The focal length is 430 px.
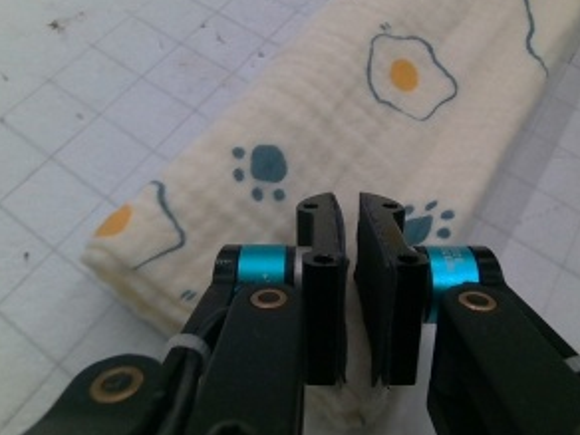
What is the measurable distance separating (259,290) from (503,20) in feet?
0.451

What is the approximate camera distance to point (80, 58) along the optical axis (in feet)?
0.489

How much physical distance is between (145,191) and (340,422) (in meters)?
0.063

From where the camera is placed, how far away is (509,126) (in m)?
0.133

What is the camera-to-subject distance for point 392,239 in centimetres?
8.1

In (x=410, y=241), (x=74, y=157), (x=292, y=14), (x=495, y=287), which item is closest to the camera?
(x=495, y=287)

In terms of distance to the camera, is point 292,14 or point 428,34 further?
point 292,14

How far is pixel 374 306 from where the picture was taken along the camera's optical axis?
0.082 m

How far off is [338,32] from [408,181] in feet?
0.177

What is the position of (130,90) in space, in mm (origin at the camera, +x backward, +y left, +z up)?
(-143, 53, 42)

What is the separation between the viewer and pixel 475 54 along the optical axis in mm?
142

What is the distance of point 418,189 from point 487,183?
3.0cm

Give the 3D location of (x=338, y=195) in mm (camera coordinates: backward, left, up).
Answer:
(-106, -12, 5)

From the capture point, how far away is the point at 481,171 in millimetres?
126

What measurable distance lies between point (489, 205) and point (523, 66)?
5.4 cm

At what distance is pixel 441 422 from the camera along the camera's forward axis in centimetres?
7.0

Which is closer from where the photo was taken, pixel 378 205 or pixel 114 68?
pixel 378 205

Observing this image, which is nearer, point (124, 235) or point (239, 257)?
point (239, 257)

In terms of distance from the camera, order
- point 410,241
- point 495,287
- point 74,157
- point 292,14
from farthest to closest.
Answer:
1. point 292,14
2. point 74,157
3. point 410,241
4. point 495,287

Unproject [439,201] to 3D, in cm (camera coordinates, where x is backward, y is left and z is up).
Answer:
(-10.7, -3.8, 0.4)

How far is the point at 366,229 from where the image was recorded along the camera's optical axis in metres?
0.088

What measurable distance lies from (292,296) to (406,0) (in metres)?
0.118

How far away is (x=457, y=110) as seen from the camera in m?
0.128
